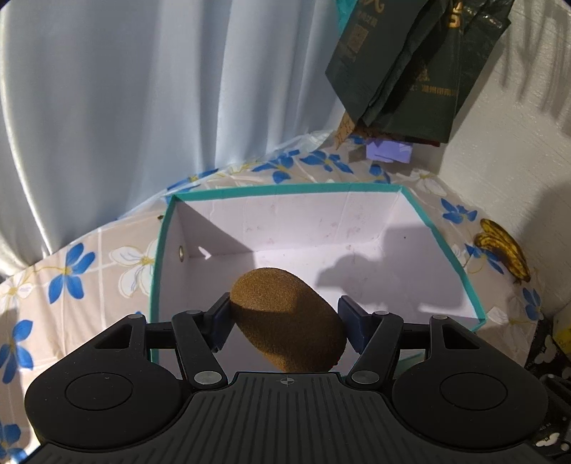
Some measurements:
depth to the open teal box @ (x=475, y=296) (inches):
8.3
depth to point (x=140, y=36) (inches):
9.5
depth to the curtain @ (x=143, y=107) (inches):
12.7
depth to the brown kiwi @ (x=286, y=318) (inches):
4.8
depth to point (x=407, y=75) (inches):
12.1
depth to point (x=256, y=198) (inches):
11.8
